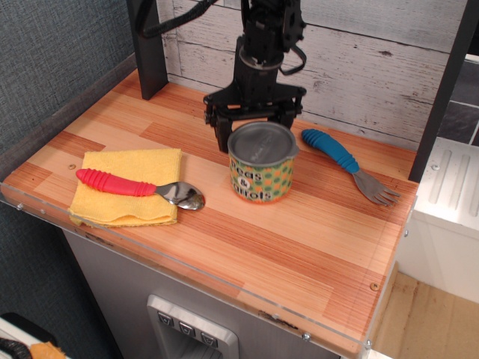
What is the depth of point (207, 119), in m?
0.445
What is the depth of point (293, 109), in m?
0.455
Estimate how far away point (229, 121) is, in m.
0.442
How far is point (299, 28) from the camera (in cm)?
39.5
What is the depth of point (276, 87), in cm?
45.1
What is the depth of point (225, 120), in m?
0.439
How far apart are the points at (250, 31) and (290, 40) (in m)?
0.035
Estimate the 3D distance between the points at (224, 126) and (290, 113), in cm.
6.8
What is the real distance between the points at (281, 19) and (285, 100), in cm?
9.2
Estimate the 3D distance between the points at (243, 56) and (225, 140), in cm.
9.2
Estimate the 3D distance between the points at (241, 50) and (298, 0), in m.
0.071
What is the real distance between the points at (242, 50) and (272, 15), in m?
0.041
